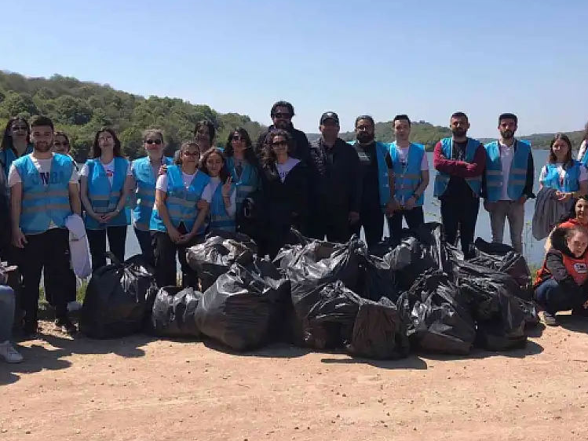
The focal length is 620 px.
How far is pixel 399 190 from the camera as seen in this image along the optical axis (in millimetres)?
6167

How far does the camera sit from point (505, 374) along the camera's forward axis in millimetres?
3932

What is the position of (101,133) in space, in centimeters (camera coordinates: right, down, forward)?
(-172, -78, 566)

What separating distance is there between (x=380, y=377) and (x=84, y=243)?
2.55 meters

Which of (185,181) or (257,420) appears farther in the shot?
(185,181)

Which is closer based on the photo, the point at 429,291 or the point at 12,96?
the point at 429,291

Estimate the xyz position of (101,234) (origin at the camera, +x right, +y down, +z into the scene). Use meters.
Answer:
(-1.70, 0.12, 5.62)

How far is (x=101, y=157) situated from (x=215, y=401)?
292 cm

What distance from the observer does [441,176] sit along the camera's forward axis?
20.3 ft

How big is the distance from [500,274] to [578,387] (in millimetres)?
1300

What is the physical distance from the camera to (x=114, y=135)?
5646mm

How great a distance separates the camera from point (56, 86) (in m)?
52.3

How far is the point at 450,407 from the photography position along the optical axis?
3.42m

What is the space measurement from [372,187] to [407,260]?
3.63 feet

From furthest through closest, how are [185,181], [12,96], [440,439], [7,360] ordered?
1. [12,96]
2. [185,181]
3. [7,360]
4. [440,439]

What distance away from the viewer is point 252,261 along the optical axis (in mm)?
4946

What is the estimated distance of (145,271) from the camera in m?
5.09

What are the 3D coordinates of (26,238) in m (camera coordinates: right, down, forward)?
(-2.04, 0.13, 4.88)

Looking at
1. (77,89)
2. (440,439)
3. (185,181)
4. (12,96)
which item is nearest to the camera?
(440,439)

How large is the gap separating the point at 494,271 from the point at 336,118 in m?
2.03

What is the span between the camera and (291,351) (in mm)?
4518

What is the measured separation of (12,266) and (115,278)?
73 centimetres

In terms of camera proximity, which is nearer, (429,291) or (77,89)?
(429,291)
